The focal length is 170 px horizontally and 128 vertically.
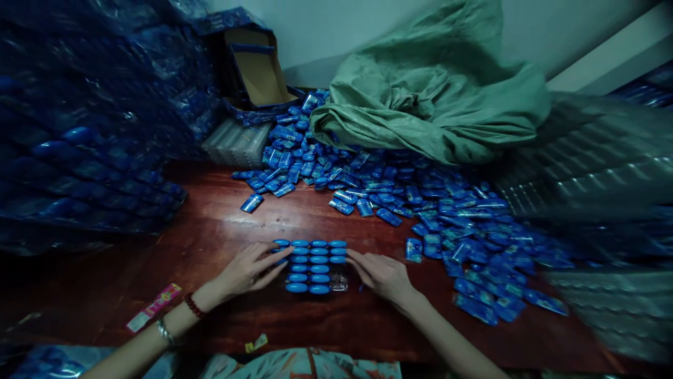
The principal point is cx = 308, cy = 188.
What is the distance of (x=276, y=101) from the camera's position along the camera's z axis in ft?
1.730

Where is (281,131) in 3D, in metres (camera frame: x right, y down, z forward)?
(-0.079, -0.219, 0.479)

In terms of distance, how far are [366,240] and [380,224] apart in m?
0.074

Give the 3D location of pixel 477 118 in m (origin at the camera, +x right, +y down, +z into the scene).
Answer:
(0.379, -0.209, 0.372)

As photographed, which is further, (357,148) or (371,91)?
(357,148)

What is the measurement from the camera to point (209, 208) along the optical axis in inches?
18.24

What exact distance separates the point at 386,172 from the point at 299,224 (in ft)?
1.043

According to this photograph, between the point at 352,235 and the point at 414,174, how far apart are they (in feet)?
0.937

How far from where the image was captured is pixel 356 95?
0.386 m

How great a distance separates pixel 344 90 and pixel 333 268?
0.548 metres

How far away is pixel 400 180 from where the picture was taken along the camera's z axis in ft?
1.552

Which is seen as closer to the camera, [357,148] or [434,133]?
[434,133]

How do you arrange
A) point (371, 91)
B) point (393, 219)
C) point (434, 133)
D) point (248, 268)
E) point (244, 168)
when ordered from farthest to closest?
point (244, 168) > point (393, 219) > point (371, 91) > point (434, 133) > point (248, 268)

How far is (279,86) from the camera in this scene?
51.5cm

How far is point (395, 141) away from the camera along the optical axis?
335 millimetres

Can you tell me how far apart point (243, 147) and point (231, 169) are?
15.8cm

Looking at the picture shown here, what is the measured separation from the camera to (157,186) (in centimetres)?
37.4

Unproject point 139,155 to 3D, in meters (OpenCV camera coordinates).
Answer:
(-0.459, -0.116, 0.448)

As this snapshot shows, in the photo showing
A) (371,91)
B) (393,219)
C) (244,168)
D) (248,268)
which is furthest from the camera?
(244,168)

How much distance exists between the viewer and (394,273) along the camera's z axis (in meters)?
0.260

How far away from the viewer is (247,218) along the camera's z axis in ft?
1.467

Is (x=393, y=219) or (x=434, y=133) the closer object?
(x=434, y=133)

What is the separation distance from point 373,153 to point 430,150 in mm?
172
